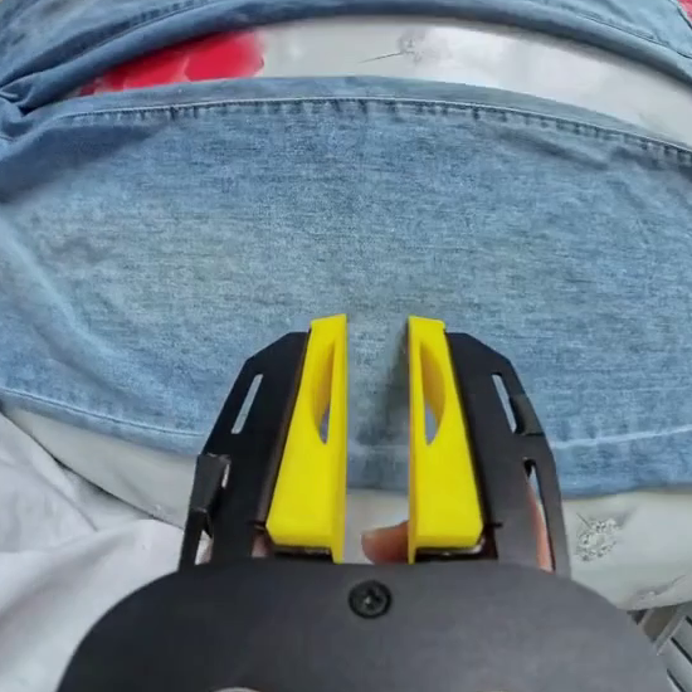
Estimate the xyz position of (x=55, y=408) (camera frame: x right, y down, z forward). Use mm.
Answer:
(-178, 41, 173)

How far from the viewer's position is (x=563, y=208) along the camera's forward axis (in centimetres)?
14.5

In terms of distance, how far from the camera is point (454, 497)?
0.065 metres

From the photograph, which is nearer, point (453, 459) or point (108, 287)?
point (453, 459)

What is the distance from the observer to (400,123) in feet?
0.491

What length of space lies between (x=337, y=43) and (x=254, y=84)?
61mm

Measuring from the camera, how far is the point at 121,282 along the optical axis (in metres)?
0.166

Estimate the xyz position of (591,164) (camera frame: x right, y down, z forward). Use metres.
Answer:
(0.129, -0.094, 0.142)

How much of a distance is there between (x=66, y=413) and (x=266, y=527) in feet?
0.620

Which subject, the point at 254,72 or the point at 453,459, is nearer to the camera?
the point at 453,459

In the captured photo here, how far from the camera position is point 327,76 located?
0.164 metres

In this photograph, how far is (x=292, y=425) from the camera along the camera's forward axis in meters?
0.083

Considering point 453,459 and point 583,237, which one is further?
point 583,237

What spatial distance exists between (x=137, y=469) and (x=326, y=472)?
0.532 feet

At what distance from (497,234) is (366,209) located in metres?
0.063

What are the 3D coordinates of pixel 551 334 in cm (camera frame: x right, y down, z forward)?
(9.8, -0.5, 15.1)

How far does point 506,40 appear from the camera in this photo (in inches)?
6.10

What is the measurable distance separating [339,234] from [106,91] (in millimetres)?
212

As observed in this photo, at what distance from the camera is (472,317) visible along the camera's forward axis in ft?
0.503

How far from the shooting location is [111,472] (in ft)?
0.586

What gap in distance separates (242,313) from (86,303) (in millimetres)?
100
